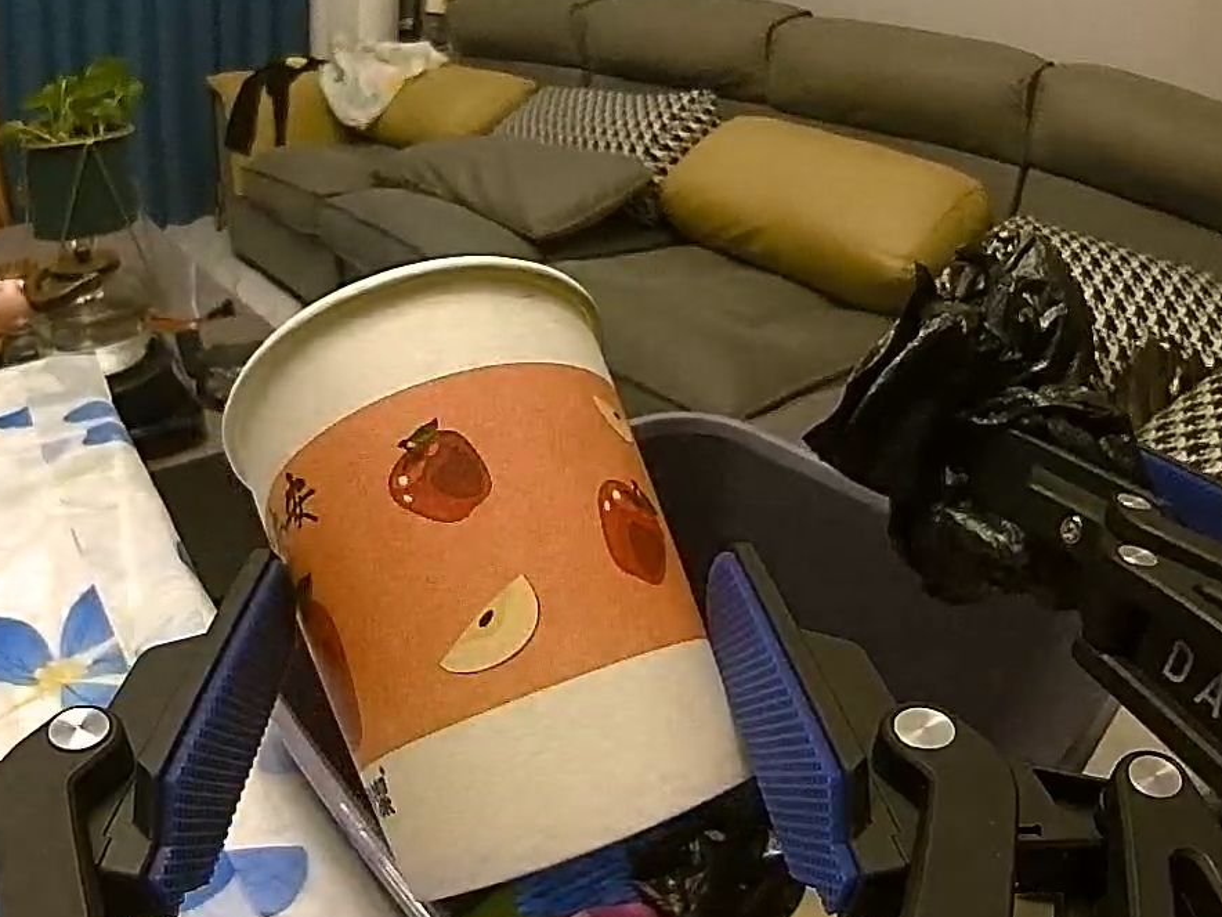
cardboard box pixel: not in the image
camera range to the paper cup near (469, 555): 0.100 m
